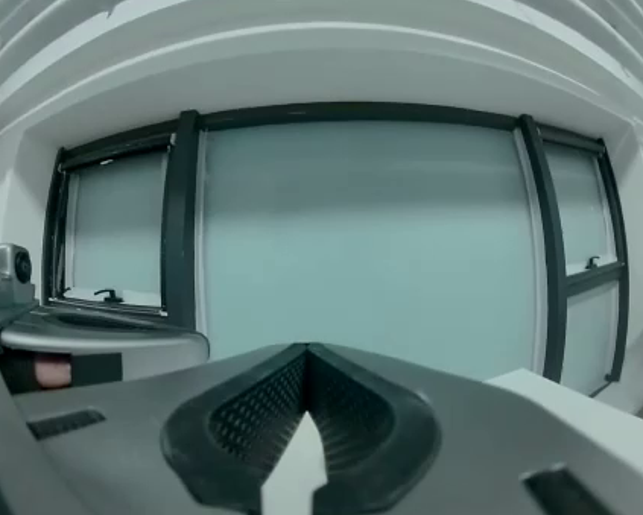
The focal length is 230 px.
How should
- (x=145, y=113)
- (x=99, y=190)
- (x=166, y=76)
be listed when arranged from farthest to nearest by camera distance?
(x=99, y=190), (x=145, y=113), (x=166, y=76)

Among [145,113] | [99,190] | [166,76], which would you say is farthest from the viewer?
[99,190]

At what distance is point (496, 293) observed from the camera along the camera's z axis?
0.92 m

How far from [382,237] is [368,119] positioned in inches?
20.70

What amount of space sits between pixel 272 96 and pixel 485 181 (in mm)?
1022

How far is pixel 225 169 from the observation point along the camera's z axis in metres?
0.87

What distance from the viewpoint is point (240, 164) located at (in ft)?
2.88

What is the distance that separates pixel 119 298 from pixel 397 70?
1.53 meters

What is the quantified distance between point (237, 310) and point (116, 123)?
1048 millimetres

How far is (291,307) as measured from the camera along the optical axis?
87.5 centimetres

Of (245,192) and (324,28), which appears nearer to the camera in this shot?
(324,28)

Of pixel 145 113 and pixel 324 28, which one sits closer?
pixel 324 28

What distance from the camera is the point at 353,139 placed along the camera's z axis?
90.3 centimetres

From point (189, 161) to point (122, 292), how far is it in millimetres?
693

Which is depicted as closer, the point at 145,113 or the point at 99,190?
the point at 145,113

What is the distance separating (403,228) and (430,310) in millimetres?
354

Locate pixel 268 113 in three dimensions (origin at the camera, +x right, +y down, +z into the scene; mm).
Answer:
(-217, -604, 835)

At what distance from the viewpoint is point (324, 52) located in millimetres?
574

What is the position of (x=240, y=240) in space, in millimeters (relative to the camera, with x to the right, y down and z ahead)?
(-317, -63, 870)

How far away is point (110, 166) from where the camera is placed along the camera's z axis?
2.799ft

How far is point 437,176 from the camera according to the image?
3.009 feet

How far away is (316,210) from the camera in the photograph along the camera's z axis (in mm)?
889

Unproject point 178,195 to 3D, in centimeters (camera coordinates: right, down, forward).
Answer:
(-54.5, -23.1, 76.1)
